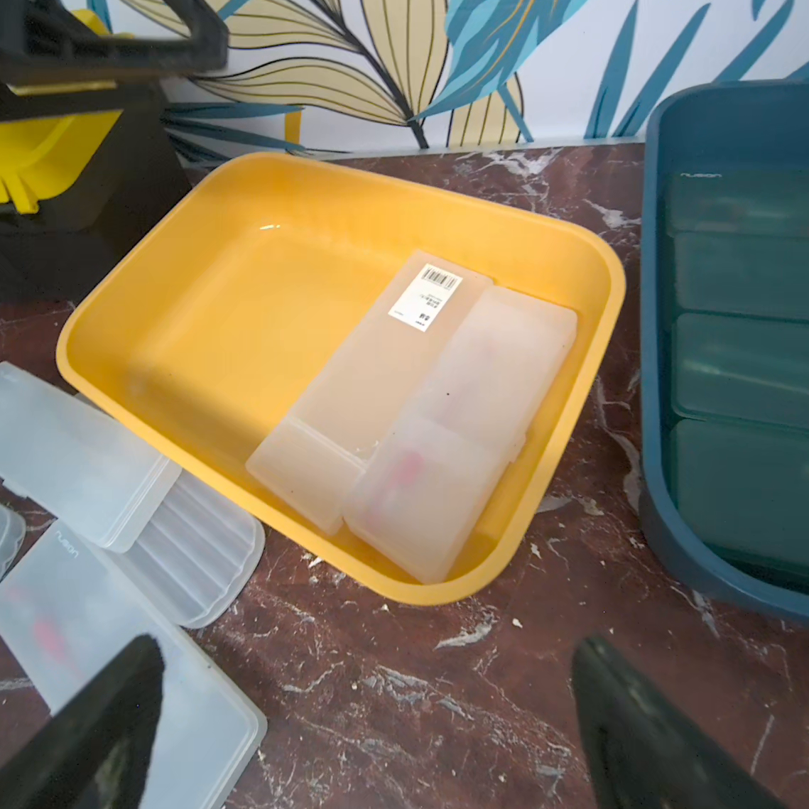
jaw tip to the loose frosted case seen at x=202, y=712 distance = 21.8 centimetres
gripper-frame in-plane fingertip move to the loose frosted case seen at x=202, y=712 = left 8.8 centimetres / down 17.5 centimetres
